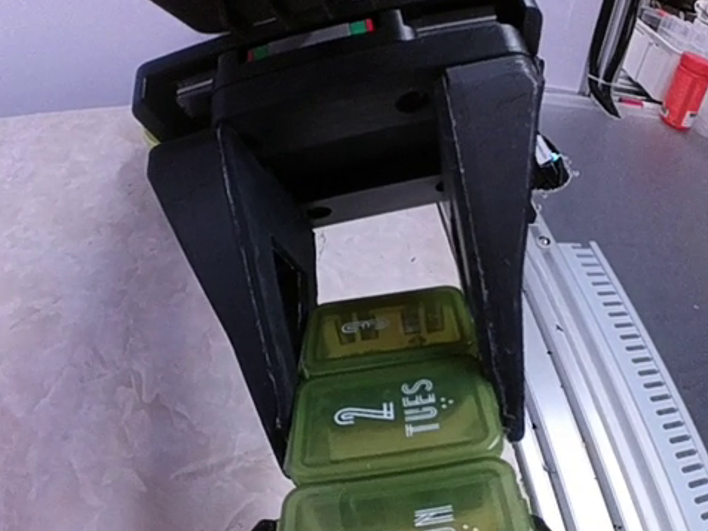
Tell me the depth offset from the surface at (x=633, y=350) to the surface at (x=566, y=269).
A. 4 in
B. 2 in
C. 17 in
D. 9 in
B
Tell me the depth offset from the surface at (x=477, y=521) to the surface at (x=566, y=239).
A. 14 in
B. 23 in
A
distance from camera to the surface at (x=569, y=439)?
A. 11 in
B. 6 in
A
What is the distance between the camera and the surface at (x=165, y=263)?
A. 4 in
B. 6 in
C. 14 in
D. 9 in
C
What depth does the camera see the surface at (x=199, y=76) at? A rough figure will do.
5 in
